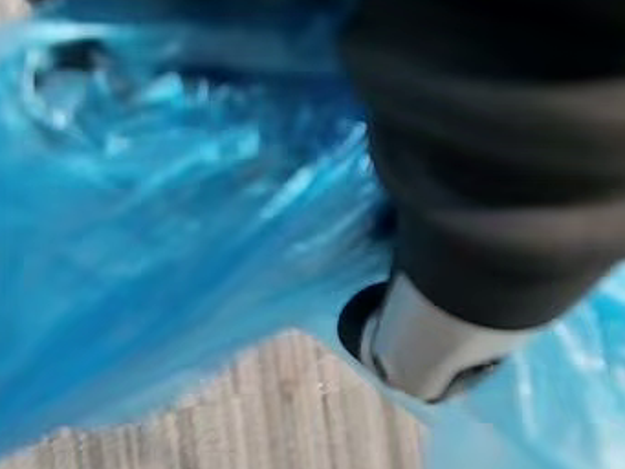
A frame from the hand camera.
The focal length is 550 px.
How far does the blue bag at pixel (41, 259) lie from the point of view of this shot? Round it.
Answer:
Roughly 0.10 meters from the viewpoint.
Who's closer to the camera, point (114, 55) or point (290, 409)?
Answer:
Should be point (114, 55).
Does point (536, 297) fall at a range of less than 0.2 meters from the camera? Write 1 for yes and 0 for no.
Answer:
1
